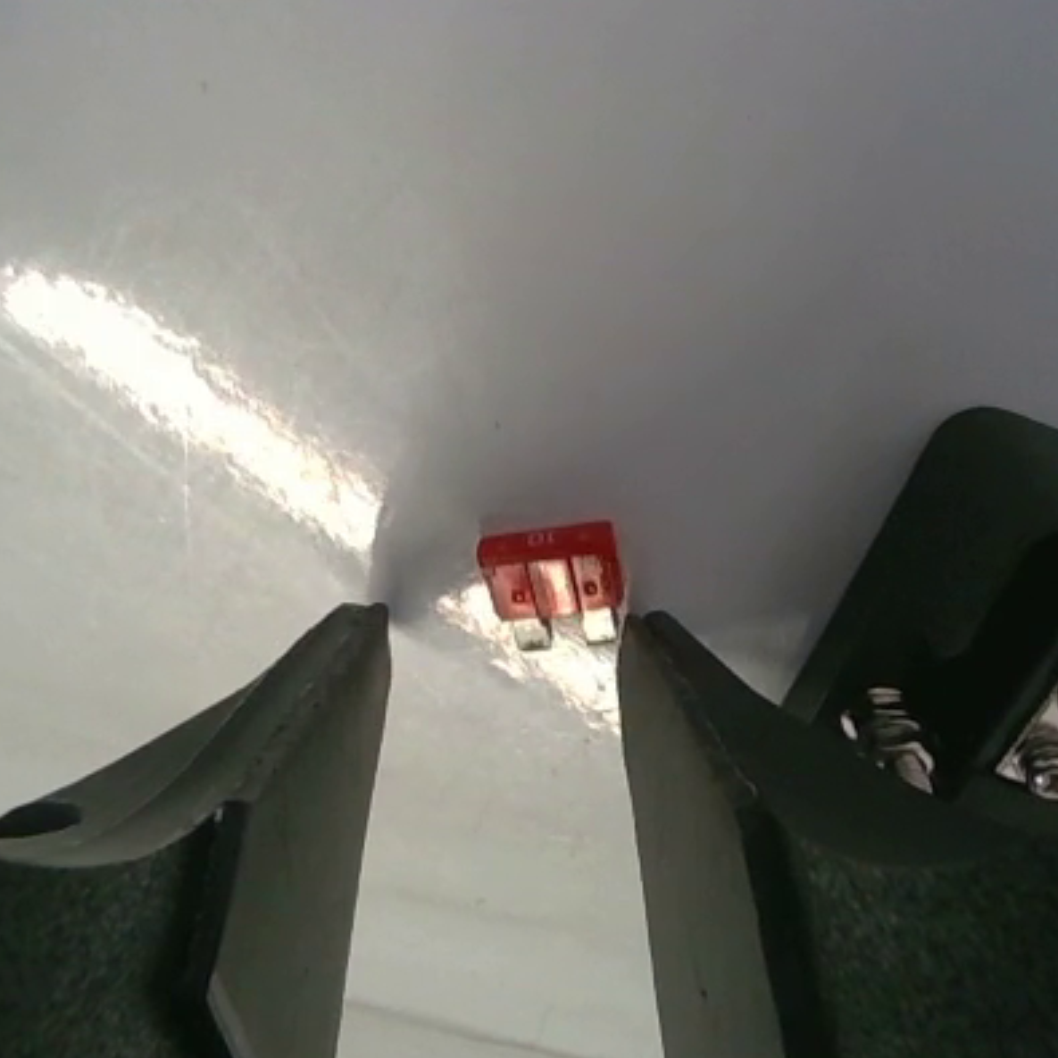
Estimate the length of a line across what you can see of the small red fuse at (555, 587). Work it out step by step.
True size ≈ 1.8 cm
Opposite edges: (490, 596), (623, 579)
Size in pixels = sqrt((623 - 490)^2 + (596 - 579)^2) = 134 px
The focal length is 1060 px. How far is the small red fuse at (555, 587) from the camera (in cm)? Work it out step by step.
Depth = focal length * true size / size in pixels = 1060 * 1.8 / 134 = 14.2 cm
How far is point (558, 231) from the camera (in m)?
0.129
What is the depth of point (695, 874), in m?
0.092
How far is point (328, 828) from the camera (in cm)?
10.2
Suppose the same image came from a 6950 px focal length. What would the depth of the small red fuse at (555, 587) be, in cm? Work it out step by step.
Depth = focal length * true size / size in pixels = 6950 * 1.8 / 134 = 93.4 cm
